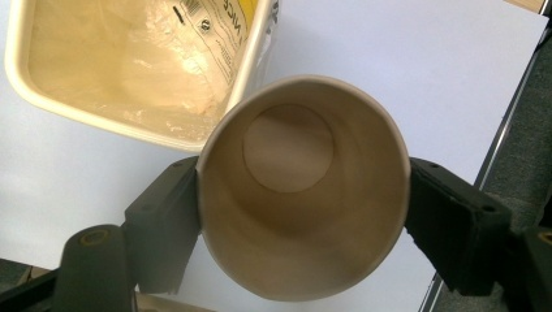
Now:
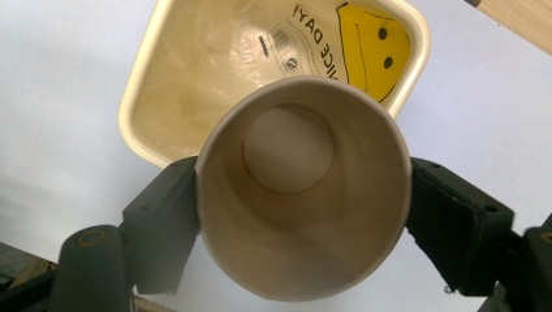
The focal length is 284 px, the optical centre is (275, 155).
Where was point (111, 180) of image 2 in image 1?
[60, 169]
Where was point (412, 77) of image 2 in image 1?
out of view
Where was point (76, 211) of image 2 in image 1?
[32, 206]
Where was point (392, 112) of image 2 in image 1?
[258, 22]
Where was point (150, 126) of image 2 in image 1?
[55, 85]
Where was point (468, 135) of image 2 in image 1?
[394, 68]
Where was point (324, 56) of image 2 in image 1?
[227, 8]
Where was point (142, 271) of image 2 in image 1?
on the gripper
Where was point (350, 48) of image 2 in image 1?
out of view
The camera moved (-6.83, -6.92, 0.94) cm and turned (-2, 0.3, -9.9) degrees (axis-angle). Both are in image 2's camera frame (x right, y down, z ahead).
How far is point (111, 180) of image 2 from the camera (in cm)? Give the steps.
Match in image 1: (60, 169)
Lens distortion: small
With the camera's turn undone = (60, 169) rotated by (2, -0.3, 9.9) degrees = (59, 122)
Shift in y = 122 - 180 = -58 px
Pixels from centre = 122 - 155 = -33 px
Depth = (focal length * move down - pixels from centre * move ahead) / shift = (284 * (-6.92) - (-33) * 0.94) / (-58) = (-1965.28 - (-31.02)) / (-58) = -1934.26 / (-58) = 33.3 cm
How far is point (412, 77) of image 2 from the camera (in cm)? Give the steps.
Match in image 1: out of view, so can't triangulate
Estimated depth: about 17.0 cm
